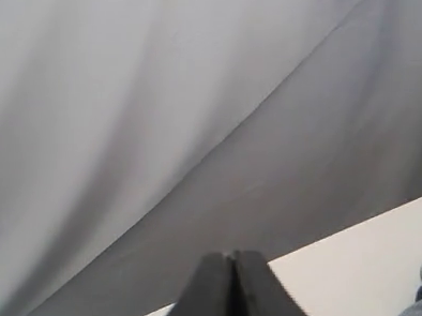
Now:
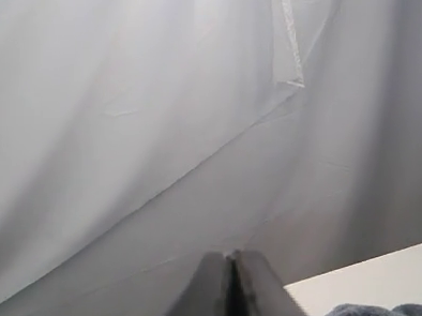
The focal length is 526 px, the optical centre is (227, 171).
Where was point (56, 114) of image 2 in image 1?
[124, 58]
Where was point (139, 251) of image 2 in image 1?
[229, 182]
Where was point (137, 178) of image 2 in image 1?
[215, 110]
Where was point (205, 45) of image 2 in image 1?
out of view
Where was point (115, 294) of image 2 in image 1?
[212, 225]
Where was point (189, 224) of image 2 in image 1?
[275, 149]
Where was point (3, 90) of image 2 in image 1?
[69, 42]
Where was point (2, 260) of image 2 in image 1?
[102, 207]
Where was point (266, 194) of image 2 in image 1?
[353, 106]
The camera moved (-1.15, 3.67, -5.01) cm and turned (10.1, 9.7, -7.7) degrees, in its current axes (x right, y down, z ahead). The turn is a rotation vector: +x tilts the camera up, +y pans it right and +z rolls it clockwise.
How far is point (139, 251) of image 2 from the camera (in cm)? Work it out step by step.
In image 1: (229, 182)
Lens distortion: small
Corrected for the turn = (229, 182) rotated by (-10.1, -9.7, 7.7) degrees = (130, 271)
Disparity in y = 271 - 251 = 20 px
Pixels from centre = 271 - 171 = 100 px
Depth = (focal length * move down - pixels from centre * move ahead) / disparity = (526 * 3.67 - 100 * (-5.01)) / 20 = (1930.42 - (-501)) / 20 = 2431.42 / 20 = 121.6 cm
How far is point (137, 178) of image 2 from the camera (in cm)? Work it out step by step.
In image 1: (215, 110)
Lens distortion: small
Corrected for the turn = (215, 110) rotated by (-10.1, -9.7, 7.7) degrees = (127, 196)
Disparity in y = 196 - 178 = 18 px
Pixels from centre = 196 - 171 = 25 px
Depth = (focal length * move down - pixels from centre * move ahead) / disparity = (526 * 3.67 - 25 * (-5.01)) / 18 = (1930.42 - (-125.25)) / 18 = 2055.67 / 18 = 114.2 cm
